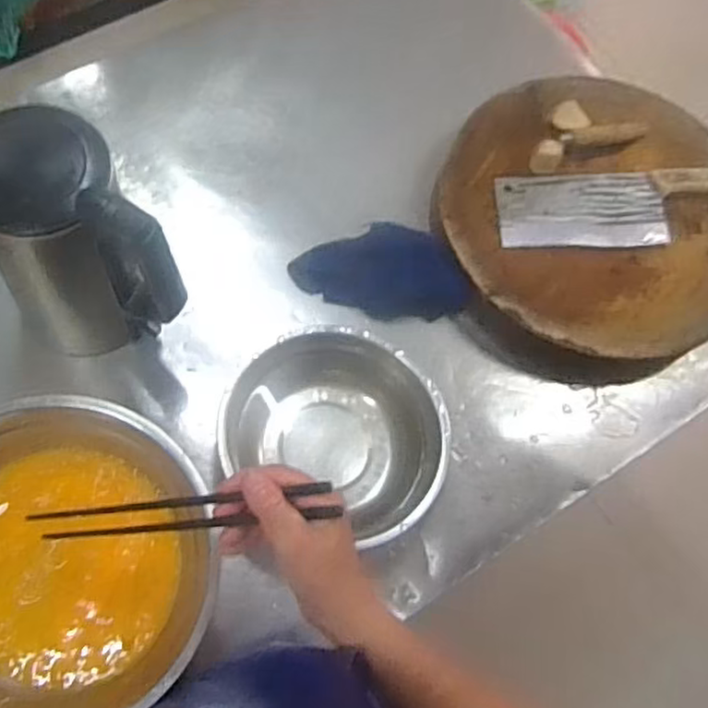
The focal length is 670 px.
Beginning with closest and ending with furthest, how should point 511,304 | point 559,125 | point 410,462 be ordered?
point 410,462, point 511,304, point 559,125

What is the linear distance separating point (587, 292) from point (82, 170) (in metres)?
0.577

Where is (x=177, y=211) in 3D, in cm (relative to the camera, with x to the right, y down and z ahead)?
(-22.3, -17.8, 83.4)

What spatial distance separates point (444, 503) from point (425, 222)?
0.344 m

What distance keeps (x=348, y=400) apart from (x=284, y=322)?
0.126 metres

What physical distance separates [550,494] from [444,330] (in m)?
0.219

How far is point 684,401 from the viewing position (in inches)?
34.46

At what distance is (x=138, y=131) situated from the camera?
86.5 cm

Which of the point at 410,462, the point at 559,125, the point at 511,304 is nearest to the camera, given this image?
the point at 410,462

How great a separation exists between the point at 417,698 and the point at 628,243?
622mm

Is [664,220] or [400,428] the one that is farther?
[664,220]

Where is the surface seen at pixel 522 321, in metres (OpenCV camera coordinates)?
(0.187, -0.034, 0.810)

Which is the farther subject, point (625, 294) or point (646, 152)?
point (646, 152)

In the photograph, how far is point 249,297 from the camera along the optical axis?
0.804m

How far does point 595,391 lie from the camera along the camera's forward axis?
2.789 ft

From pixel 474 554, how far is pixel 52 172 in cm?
57.3

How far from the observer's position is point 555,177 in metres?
0.873

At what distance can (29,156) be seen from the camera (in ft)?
1.750

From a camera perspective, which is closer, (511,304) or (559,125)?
(511,304)

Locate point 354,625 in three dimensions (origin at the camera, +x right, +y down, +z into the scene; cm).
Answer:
(-0.1, 18.3, 45.0)

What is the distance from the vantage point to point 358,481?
0.735 metres

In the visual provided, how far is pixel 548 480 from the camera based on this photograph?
79.6 cm

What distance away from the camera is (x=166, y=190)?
844 mm
